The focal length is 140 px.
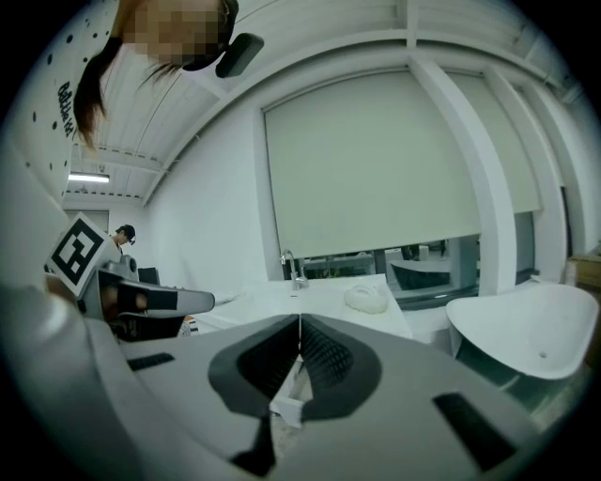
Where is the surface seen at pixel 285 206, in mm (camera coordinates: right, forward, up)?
(-135, 1107, 280)

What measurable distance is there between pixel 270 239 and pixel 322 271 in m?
0.783

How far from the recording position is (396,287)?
56.46 inches

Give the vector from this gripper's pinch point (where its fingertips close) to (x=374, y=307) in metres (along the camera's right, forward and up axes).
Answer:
(0.260, 0.338, -0.183)

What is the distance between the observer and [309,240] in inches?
41.27

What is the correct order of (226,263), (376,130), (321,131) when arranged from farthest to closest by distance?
(226,263) > (321,131) > (376,130)

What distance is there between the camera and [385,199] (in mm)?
837

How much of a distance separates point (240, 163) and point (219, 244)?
73.7cm

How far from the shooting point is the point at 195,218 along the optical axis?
133.3 cm

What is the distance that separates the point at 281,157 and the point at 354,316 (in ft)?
4.064

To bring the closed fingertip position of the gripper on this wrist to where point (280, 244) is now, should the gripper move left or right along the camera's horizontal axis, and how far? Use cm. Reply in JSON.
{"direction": "left", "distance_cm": 17.6}

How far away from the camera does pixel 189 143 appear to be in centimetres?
144.2

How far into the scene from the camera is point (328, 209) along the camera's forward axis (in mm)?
984

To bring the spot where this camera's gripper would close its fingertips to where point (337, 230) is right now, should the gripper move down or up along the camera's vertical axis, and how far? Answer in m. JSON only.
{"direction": "up", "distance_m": 0.127}

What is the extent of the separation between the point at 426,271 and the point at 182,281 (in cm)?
300.5

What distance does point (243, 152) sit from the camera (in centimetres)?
104.7

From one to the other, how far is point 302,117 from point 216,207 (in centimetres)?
112.2

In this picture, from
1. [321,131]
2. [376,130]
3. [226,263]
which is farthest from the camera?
[226,263]

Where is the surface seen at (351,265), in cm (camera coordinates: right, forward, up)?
(53.5, 149.1, -26.6)

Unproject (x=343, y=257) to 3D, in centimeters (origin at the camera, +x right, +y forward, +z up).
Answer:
(44.8, 152.9, -18.6)

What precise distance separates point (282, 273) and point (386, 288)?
811mm

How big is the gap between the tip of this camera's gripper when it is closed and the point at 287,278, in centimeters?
113.5

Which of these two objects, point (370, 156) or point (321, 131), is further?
point (321, 131)

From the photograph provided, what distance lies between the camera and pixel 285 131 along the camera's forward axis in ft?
3.541

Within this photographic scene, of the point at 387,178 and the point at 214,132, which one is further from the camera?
the point at 214,132

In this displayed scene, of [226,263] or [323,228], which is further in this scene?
[226,263]

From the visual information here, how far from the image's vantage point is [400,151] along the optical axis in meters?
0.768
